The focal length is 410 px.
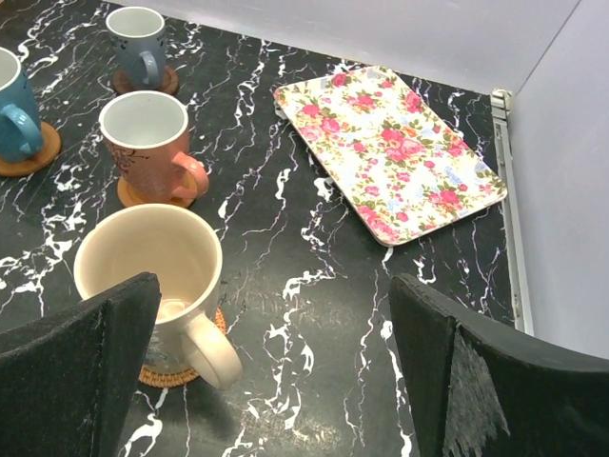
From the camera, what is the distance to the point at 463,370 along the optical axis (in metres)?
0.09

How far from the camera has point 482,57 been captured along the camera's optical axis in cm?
67.8

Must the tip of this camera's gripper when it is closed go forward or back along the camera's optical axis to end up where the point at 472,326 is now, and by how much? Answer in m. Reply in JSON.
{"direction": "back", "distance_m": 0.057}

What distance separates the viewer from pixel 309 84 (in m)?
0.62

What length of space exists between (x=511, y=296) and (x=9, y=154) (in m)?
0.58

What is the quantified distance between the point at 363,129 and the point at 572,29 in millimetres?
324

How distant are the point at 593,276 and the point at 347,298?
0.25 metres

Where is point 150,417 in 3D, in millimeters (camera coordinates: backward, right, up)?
(-343, -131, -160)

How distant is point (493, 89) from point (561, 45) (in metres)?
0.12

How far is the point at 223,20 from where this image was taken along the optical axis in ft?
2.28

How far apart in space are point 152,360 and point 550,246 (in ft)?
1.52

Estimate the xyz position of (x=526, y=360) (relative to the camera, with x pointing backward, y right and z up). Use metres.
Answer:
(-0.069, 0.037, -0.022)

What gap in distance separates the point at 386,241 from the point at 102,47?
51.3 centimetres

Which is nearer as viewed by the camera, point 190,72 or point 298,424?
point 298,424

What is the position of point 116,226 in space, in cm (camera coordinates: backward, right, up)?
(-28.1, -13.0, 0.2)

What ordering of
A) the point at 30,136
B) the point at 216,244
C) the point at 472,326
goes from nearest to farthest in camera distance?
the point at 472,326
the point at 216,244
the point at 30,136

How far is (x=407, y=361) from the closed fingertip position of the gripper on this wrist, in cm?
5.3

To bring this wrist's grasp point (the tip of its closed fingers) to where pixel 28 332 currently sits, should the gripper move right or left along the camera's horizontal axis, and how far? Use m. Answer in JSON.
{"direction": "left", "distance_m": 0.048}

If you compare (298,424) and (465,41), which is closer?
(298,424)

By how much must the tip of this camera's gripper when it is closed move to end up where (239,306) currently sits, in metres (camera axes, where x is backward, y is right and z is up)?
(-0.264, -0.054, -0.059)

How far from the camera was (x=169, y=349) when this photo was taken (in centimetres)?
29.2

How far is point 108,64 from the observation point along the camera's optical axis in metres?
0.59

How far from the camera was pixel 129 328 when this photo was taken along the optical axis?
11.9cm

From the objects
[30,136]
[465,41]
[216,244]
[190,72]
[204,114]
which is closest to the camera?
[216,244]

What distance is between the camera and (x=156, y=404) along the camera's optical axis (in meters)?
0.35

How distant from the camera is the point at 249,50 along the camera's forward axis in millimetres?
667
